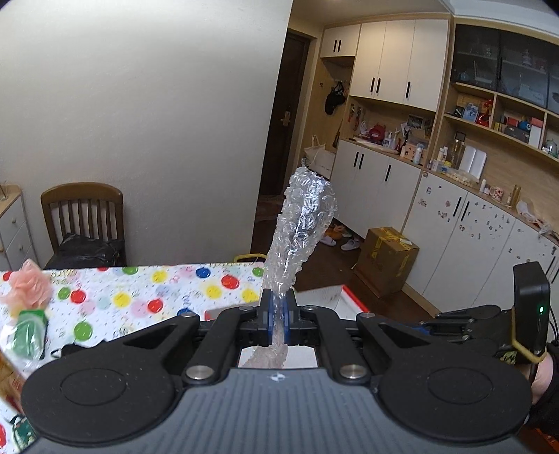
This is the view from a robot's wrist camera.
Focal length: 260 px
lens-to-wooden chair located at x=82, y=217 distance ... 39.1 in.
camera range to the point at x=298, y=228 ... 5.9 in.
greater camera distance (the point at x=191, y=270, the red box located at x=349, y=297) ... The point at x=191, y=270.
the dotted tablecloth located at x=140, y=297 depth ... 19.9 in.
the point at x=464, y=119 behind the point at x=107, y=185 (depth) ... 17.5 in.
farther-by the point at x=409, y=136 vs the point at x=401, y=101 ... 12.8 in.
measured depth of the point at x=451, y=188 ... 59.5 in.
